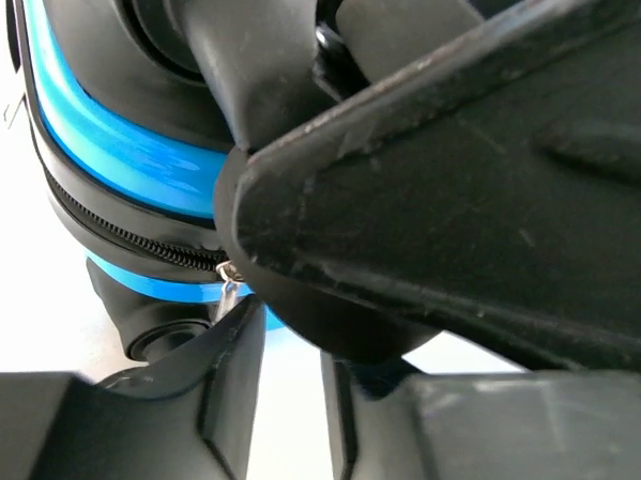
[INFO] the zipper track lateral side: left
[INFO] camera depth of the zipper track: 5 inches
